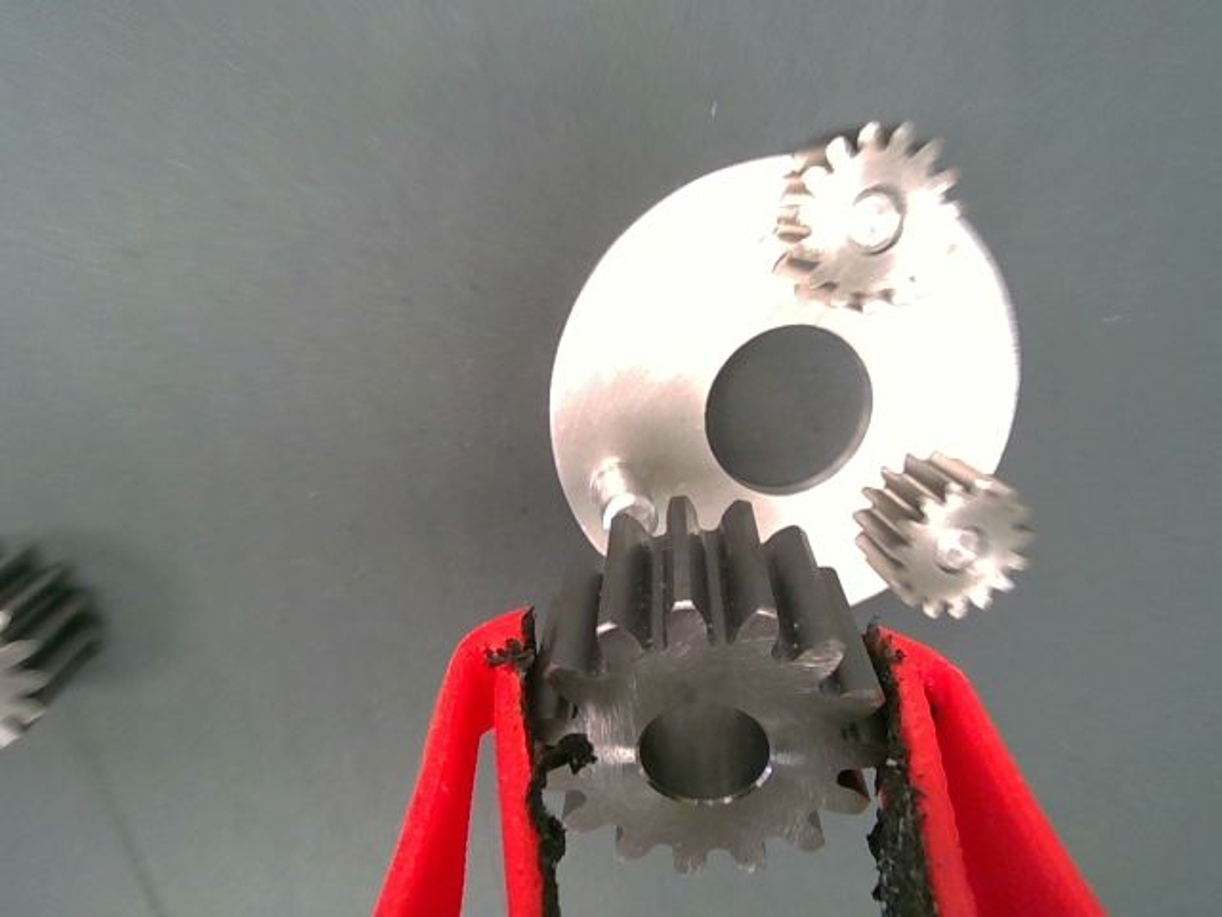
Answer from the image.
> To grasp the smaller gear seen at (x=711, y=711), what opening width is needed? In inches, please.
~1.5 inches.
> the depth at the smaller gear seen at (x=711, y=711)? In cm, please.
~8.8 centimetres.
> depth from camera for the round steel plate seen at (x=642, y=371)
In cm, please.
~21.8 centimetres.
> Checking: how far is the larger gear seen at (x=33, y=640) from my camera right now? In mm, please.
~210 millimetres.
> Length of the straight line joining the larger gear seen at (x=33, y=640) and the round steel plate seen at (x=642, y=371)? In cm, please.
~19.0 centimetres.
